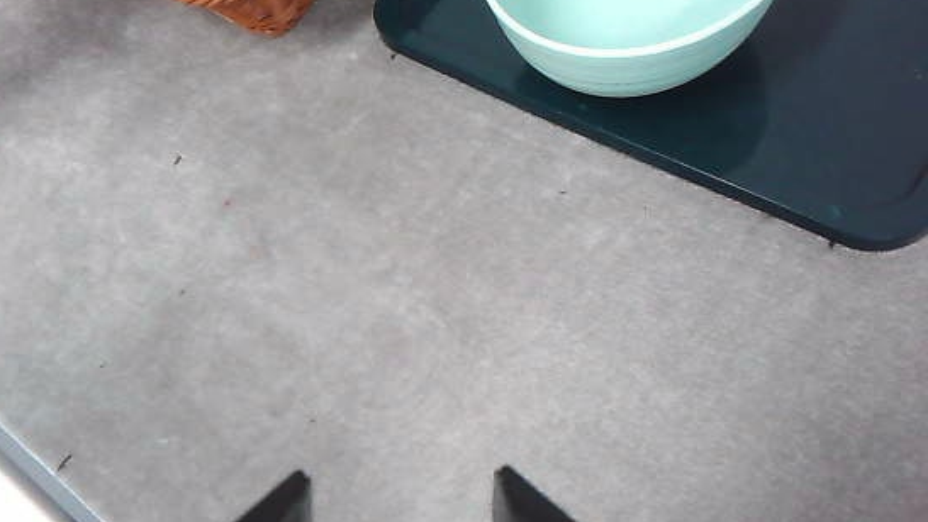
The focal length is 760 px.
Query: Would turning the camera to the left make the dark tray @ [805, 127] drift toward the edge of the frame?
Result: yes
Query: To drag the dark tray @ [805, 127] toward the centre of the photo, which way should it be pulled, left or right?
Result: left
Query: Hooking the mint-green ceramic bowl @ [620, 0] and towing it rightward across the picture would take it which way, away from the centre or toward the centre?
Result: away from the centre
